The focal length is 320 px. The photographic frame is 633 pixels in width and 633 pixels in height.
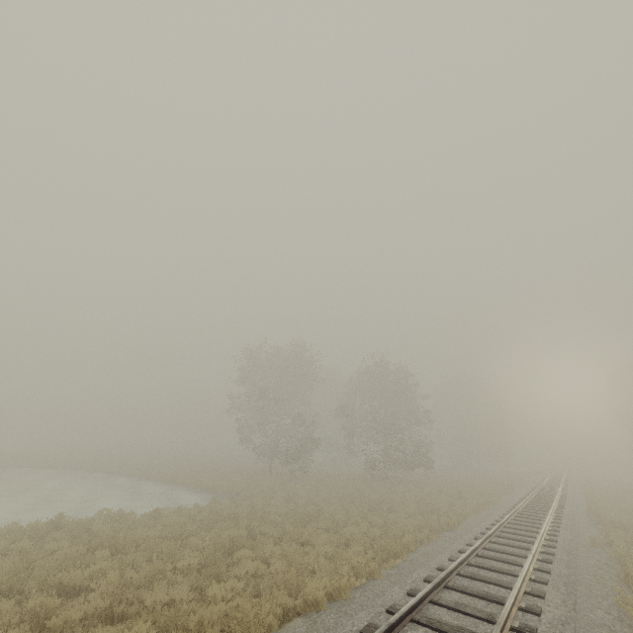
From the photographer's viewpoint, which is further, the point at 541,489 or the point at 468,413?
the point at 468,413

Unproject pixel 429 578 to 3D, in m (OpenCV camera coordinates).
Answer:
(2.93, 6.77, 8.20)

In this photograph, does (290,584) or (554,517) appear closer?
(290,584)

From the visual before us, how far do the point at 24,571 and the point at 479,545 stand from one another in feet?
43.5

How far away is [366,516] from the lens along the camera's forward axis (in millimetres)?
16578

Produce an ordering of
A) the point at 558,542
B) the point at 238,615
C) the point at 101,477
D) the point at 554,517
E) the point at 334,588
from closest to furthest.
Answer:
the point at 238,615, the point at 334,588, the point at 558,542, the point at 554,517, the point at 101,477

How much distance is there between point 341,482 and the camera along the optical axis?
28500 millimetres

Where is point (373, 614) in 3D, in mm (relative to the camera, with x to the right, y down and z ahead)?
(1155, 6058, 6430)

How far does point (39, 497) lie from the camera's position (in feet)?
65.0

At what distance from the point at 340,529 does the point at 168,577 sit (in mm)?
8032

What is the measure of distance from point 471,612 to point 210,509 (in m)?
12.8

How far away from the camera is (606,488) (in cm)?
3434

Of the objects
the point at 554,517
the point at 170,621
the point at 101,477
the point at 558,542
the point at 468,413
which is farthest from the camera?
the point at 468,413

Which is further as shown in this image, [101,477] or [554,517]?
[101,477]

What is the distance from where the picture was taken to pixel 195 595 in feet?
25.3

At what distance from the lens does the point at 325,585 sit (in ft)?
27.3

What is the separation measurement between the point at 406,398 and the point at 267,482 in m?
15.8
